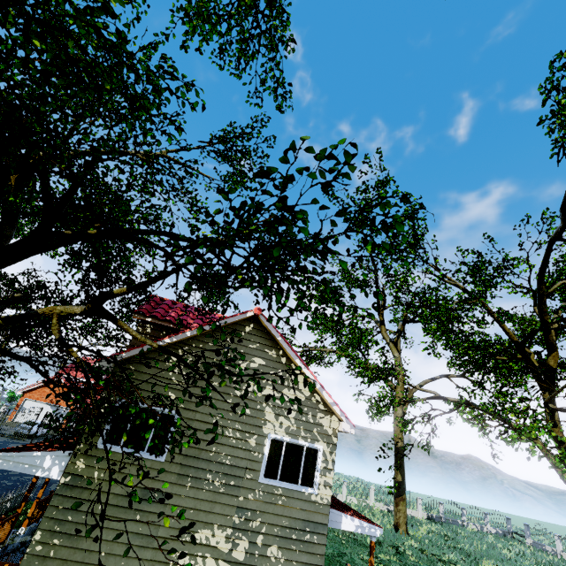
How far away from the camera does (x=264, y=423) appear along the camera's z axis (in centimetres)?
973

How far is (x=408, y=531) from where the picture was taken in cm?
2395

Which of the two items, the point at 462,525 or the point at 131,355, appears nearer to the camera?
the point at 131,355

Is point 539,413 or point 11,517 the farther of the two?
point 539,413

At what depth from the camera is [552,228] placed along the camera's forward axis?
1698 cm

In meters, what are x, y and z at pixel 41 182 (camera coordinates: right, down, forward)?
(-5.74, -2.38, 6.71)

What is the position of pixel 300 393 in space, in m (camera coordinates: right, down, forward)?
(0.64, 4.06, 10.44)

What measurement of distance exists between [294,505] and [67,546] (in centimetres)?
618

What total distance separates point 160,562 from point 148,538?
697 millimetres

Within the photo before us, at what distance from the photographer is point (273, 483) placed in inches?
358

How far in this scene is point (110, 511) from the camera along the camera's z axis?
7.85 metres

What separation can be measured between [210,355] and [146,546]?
17.5 ft

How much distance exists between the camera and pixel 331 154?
2.51 metres

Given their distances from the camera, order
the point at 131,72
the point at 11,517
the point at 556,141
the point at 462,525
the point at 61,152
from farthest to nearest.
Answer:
the point at 462,525
the point at 556,141
the point at 11,517
the point at 131,72
the point at 61,152

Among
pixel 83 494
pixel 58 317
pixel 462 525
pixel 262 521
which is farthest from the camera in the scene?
pixel 462 525

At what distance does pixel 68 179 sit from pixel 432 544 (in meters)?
33.5

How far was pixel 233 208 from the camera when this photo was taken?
3.04 metres

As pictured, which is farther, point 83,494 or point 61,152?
point 83,494

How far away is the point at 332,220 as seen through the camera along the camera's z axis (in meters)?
2.82

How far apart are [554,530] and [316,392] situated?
8661 cm

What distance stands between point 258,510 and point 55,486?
1616cm

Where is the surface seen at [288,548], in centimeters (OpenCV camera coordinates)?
(17, 801, 853)

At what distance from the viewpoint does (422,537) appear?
24.9 m
